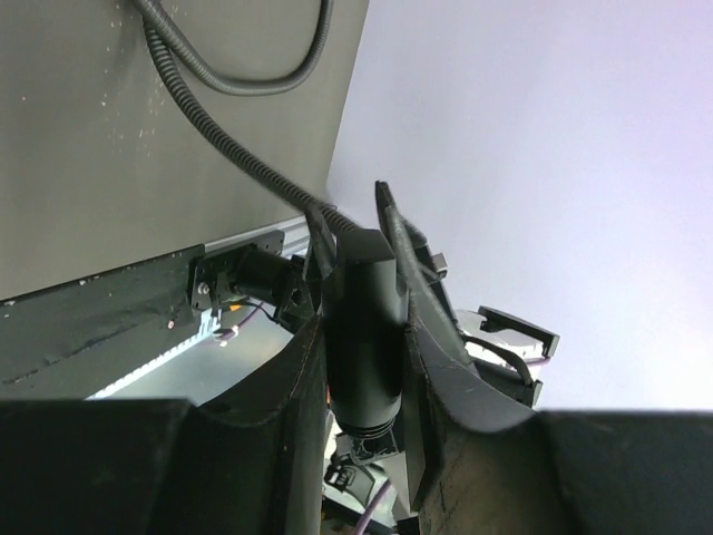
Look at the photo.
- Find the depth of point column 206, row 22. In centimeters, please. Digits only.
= 37.1
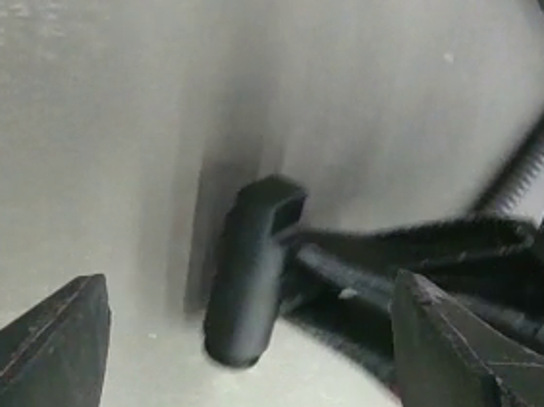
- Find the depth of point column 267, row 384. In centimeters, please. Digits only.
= 30.8
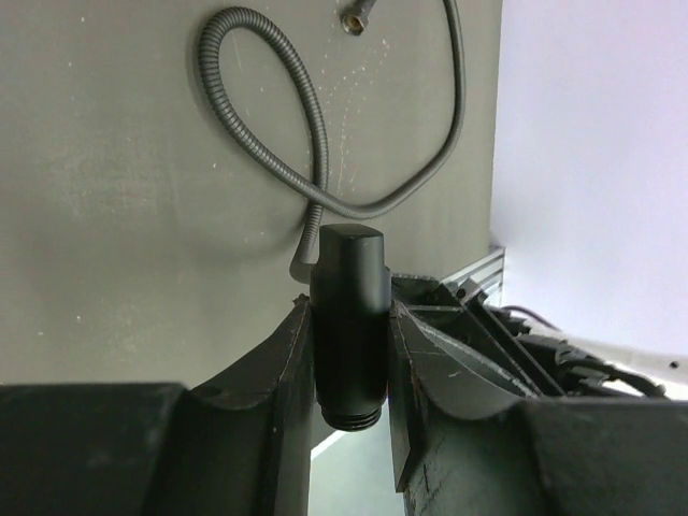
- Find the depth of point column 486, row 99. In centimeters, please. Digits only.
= 68.1
